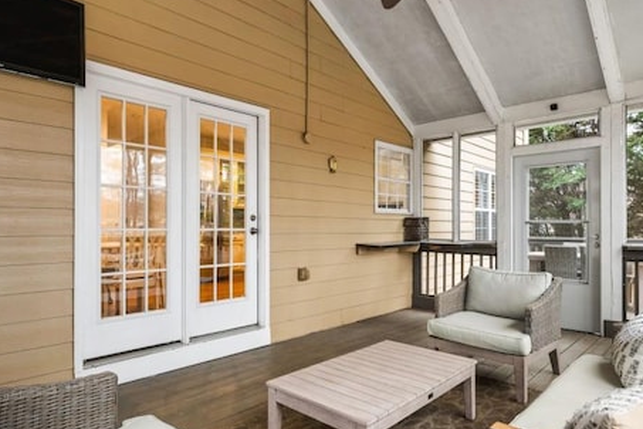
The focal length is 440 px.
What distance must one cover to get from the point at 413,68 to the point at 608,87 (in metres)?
2.05

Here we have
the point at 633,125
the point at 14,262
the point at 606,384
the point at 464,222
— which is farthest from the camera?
the point at 464,222

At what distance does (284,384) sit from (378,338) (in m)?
2.39

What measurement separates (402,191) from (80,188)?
4.07 m

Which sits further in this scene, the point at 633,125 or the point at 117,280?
the point at 633,125

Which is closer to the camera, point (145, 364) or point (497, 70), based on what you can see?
point (145, 364)

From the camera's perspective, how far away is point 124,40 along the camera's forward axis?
10.8 feet

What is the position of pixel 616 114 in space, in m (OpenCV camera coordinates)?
(3.04, -1.02, 4.51)

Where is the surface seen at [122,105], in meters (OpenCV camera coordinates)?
(-1.51, -0.82, 3.36)

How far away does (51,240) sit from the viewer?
2.93m

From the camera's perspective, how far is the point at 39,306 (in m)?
2.87

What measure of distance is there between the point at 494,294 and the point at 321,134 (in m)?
2.48

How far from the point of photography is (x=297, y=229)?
453 centimetres

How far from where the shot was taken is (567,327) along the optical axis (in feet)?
15.8

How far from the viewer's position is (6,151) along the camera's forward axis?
9.06 ft

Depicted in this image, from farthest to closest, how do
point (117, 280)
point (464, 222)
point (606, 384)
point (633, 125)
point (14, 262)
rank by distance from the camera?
point (464, 222)
point (633, 125)
point (117, 280)
point (14, 262)
point (606, 384)

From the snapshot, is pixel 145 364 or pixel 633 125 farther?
pixel 633 125

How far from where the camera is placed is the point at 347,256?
5.10 meters

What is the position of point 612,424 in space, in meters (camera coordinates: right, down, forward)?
(0.76, 0.55, 1.13)

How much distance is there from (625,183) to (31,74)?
5.24 metres

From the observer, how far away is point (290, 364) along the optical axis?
3.64m

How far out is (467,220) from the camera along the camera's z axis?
613 centimetres

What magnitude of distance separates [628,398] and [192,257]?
10.4ft
